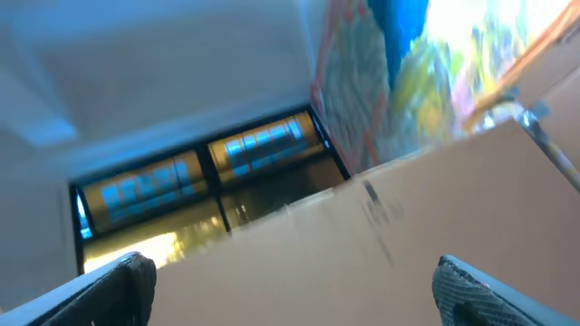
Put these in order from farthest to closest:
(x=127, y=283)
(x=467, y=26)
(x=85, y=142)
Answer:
1. (x=85, y=142)
2. (x=467, y=26)
3. (x=127, y=283)

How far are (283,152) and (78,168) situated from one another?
2.07 m

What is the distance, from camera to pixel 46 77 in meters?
2.00

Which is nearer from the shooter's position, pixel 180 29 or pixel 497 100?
pixel 497 100

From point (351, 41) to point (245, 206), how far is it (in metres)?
1.94

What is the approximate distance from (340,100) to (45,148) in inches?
104.19

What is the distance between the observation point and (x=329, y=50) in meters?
2.65

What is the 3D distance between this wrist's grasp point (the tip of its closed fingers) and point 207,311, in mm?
741

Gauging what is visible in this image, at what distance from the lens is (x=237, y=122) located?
3.26 meters

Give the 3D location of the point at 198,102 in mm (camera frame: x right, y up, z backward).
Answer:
(-878, 577, -2772)

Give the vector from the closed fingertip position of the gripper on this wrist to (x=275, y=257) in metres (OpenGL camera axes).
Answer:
(-0.039, -0.213, -0.678)

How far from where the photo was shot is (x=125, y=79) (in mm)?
2256

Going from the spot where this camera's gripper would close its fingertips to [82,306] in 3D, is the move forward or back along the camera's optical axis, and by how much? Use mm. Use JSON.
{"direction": "back", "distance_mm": 29}

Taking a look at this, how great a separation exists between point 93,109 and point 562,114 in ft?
9.68

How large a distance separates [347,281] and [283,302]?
174mm

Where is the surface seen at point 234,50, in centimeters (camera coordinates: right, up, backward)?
(-47.1, 94.2, -243.3)

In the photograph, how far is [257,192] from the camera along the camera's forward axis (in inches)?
127.52

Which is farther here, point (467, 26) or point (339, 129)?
point (339, 129)

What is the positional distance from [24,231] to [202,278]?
2.73m

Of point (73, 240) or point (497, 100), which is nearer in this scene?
point (497, 100)

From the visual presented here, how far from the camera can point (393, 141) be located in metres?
2.28

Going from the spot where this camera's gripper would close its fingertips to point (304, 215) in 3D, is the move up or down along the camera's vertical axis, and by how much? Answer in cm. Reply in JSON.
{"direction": "down", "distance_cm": 10.9}

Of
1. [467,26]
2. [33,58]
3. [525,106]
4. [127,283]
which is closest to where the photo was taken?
[127,283]

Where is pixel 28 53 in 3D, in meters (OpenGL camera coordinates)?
(-1.646, 0.690, -1.828)

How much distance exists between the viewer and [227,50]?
2.40 metres

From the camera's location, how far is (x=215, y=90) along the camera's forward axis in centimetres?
272.4

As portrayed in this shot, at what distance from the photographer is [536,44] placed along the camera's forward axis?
112.6 cm
